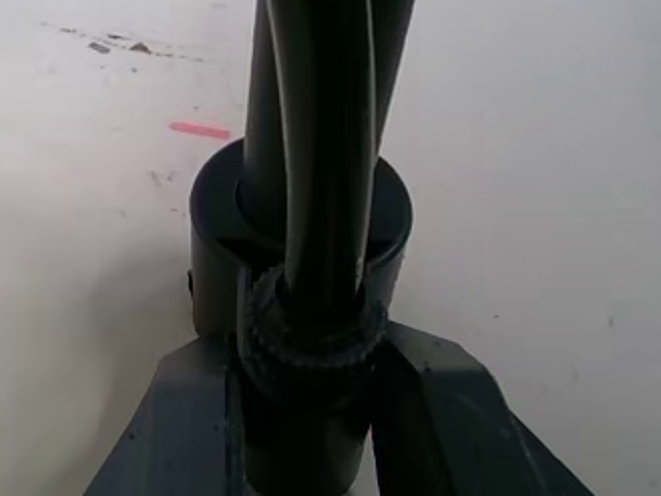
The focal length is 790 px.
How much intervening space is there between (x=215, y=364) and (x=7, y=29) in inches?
3.91

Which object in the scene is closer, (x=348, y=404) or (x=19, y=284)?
(x=348, y=404)

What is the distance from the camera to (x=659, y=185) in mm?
151

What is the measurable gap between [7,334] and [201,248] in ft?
0.112

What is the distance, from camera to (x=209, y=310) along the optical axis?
9.7 centimetres

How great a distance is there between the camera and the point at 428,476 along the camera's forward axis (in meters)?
0.072

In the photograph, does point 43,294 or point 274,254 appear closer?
point 274,254

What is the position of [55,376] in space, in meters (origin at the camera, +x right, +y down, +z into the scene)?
(-0.036, 0.017, 0.101)

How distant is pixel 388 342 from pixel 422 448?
0.014 meters

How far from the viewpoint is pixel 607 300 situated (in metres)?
0.131

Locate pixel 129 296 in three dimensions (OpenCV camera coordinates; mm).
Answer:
(-29, 7, 111)

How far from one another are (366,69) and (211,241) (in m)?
0.033

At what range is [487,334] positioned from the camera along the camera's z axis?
0.398ft

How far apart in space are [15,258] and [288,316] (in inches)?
2.12

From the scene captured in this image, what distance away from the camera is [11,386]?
0.099 m

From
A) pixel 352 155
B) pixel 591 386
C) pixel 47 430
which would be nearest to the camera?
pixel 352 155

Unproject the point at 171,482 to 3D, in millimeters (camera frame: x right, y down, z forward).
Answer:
(-13, 20, 64)

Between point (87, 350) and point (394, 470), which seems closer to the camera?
point (394, 470)

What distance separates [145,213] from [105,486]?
63 mm

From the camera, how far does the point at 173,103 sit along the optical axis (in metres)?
0.142

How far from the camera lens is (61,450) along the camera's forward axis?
0.095 m

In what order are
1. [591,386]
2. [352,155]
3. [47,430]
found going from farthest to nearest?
[591,386]
[47,430]
[352,155]

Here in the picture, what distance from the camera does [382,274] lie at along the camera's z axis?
0.089 m
